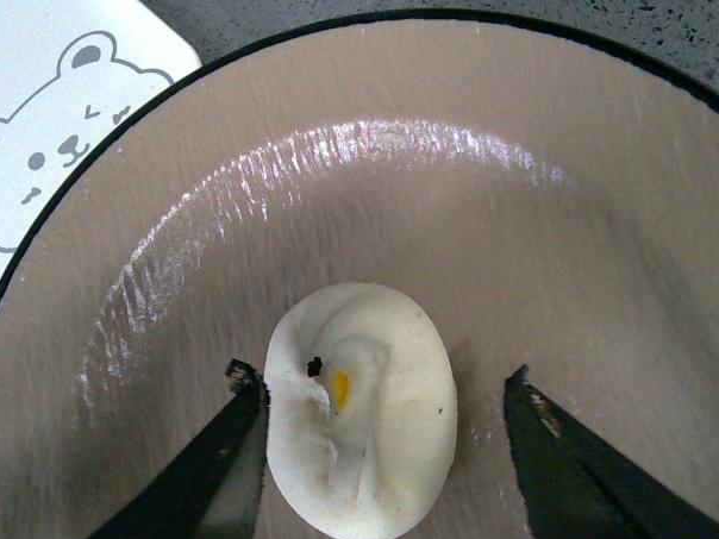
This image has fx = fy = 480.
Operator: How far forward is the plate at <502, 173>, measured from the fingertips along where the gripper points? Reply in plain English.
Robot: The axial distance from the jaws to the plate at <502, 173> is 0.054 m.
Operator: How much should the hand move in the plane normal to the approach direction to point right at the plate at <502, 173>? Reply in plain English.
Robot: The in-plane displacement between the gripper axis and the plate at <502, 173> amounts to 0.037 m to the right and 0.032 m up.
